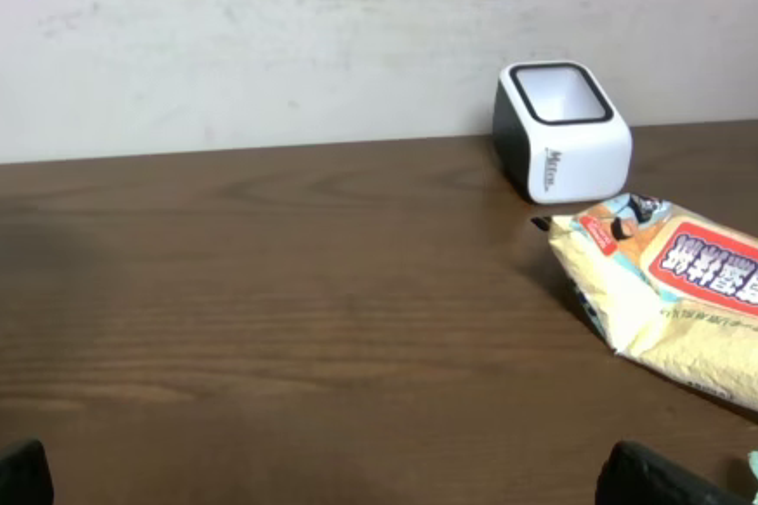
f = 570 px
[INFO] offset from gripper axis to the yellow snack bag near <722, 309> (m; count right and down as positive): [0.229, 0.085]
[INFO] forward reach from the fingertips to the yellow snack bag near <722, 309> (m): 0.205
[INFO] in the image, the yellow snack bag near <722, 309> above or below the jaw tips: above
